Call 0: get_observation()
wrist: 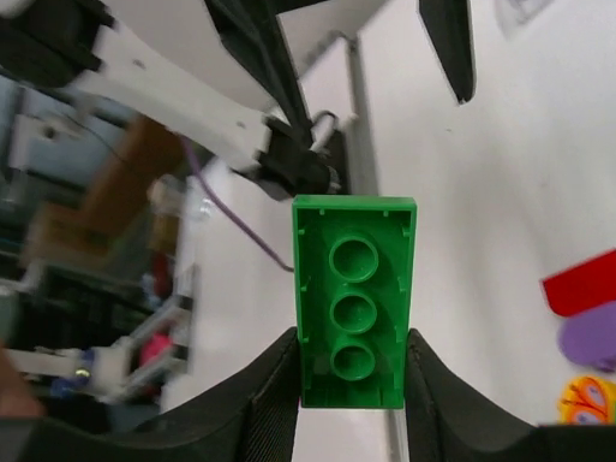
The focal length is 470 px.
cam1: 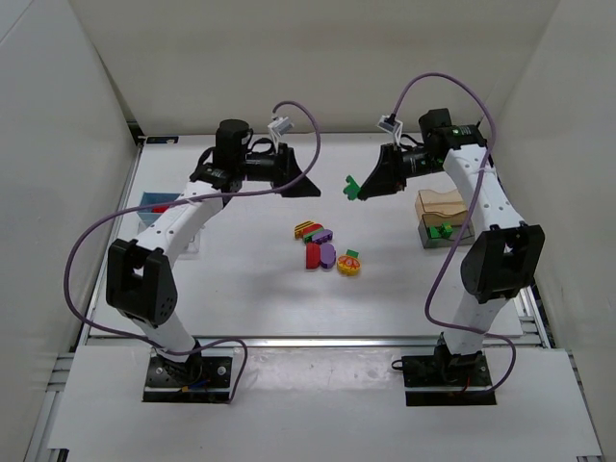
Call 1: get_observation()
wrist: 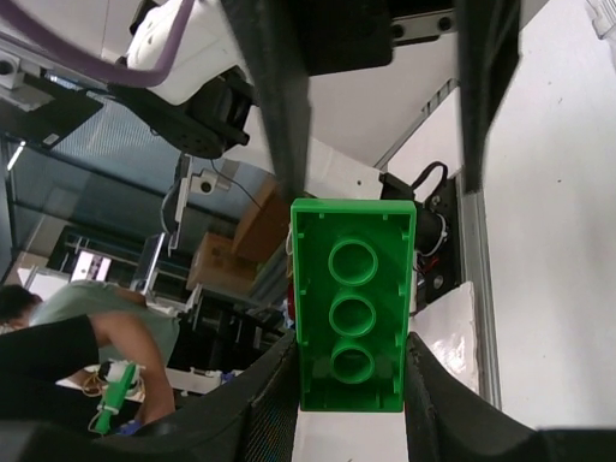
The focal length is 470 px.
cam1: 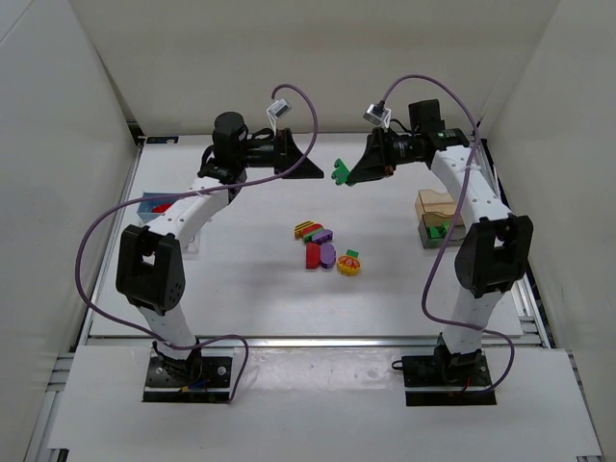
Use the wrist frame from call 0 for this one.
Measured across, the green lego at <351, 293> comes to 0.031 metres.
